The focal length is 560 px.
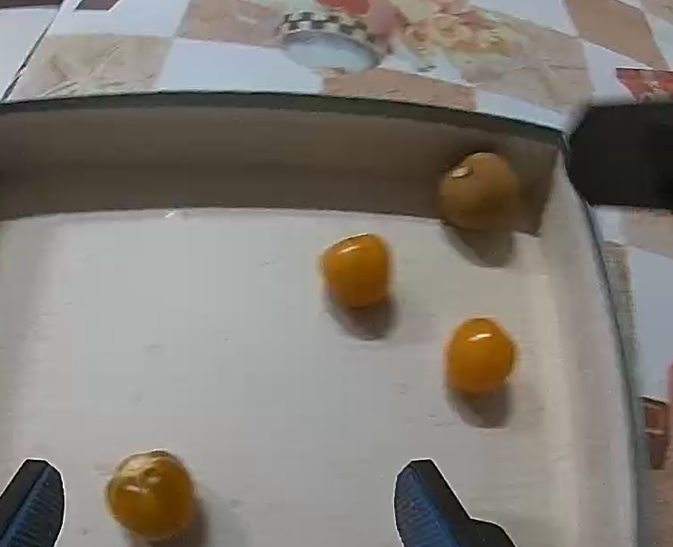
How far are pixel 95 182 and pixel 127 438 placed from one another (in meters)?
0.091

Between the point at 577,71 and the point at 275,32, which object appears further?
the point at 577,71

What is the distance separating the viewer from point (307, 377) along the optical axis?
0.161m

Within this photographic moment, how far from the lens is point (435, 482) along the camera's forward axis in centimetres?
10.6

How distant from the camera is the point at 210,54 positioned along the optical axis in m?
0.220

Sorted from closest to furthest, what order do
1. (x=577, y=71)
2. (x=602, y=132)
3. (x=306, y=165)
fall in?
(x=602, y=132), (x=306, y=165), (x=577, y=71)

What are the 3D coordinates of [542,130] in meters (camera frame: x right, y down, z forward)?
(0.073, -0.049, 0.181)

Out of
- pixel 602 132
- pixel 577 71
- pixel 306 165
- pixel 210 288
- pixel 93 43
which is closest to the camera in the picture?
pixel 602 132

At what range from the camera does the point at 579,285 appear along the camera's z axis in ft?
0.563

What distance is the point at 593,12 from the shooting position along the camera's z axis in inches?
11.13

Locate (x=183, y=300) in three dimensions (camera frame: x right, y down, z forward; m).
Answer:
(-0.046, 0.008, 0.167)

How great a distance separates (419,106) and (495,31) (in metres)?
0.117

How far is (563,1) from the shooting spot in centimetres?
28.1

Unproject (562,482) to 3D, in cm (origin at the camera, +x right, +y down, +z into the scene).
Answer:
(7.5, 6.3, 16.0)

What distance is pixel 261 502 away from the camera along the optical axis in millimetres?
143

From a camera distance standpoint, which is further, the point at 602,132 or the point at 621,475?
the point at 621,475

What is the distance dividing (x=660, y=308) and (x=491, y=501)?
0.110 metres

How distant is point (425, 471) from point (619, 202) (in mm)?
65

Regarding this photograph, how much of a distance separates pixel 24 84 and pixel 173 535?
0.189 meters

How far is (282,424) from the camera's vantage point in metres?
0.154

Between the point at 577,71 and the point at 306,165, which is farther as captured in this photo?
the point at 577,71

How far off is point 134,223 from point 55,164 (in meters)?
0.038

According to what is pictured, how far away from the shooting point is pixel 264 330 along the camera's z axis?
0.545 ft
